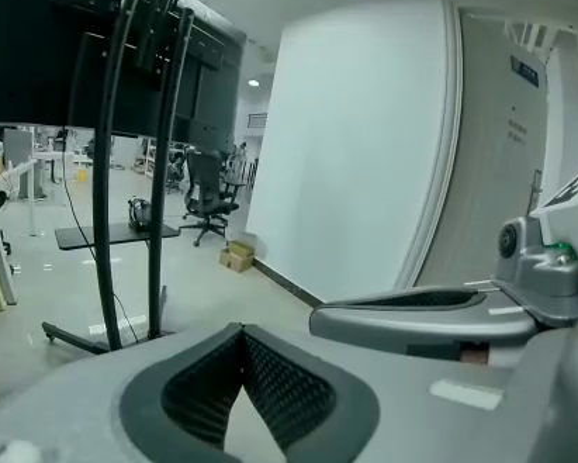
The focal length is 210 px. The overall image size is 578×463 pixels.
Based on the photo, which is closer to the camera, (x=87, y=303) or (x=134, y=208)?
(x=134, y=208)

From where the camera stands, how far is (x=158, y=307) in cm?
75.3

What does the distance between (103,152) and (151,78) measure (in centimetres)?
33.3

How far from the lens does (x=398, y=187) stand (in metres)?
1.225

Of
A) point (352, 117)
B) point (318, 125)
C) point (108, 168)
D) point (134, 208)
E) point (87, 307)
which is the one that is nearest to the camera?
point (108, 168)

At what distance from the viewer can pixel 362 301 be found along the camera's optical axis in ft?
0.435

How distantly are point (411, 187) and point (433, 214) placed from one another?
0.193m

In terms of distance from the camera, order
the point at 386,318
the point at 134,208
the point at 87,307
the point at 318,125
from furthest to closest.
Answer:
1. the point at 318,125
2. the point at 87,307
3. the point at 134,208
4. the point at 386,318

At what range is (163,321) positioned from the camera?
1021 mm

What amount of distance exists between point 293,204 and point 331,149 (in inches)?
19.87

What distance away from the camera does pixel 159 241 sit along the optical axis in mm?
675

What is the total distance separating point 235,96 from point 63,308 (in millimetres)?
1513

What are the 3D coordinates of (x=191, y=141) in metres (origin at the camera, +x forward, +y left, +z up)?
(0.757, 0.383, 0.372)

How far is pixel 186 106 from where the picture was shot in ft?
2.306

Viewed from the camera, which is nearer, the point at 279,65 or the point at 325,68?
the point at 325,68

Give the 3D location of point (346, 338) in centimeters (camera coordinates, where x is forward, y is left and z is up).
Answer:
(9.5, -2.8, -4.9)

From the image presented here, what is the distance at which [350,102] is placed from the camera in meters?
1.319

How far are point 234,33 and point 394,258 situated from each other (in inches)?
59.81

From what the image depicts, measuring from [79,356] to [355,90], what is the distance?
2.161 meters

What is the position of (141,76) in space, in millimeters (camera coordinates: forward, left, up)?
(487, 459, 520)

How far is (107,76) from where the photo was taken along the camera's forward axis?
34.8 cm

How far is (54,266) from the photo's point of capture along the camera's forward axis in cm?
94.8

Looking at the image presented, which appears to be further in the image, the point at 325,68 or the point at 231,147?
the point at 325,68
